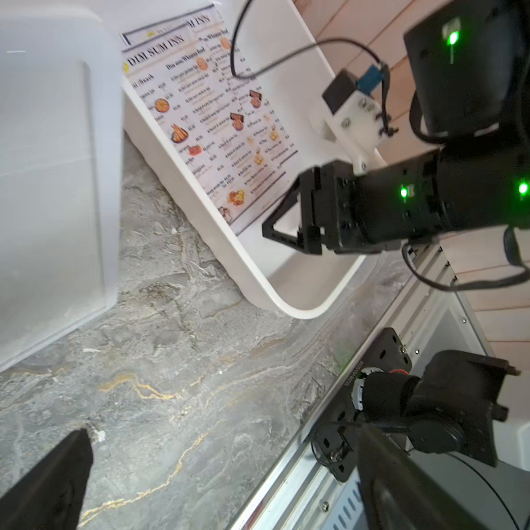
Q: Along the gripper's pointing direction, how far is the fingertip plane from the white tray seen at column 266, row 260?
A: Close to 0.254 m.
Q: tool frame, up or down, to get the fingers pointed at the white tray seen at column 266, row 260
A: Shift down.
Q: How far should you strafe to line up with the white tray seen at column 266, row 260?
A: My estimate is 0.052 m to the right.
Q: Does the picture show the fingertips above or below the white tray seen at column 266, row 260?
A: In the picture, the fingertips are below the white tray seen at column 266, row 260.
